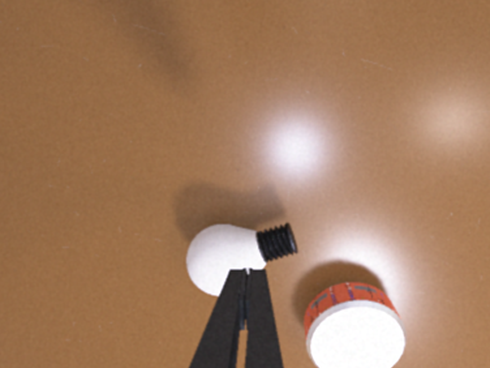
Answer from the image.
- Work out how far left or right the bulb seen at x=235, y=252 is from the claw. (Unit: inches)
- Left by 0.5 in
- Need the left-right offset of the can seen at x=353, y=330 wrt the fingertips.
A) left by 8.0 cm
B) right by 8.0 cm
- B)
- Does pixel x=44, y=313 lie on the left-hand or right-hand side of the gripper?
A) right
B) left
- B)
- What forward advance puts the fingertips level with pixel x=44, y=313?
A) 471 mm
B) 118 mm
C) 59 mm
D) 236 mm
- B)
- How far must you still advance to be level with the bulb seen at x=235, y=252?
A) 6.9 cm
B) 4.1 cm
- A)
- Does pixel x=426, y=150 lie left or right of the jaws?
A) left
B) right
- B)
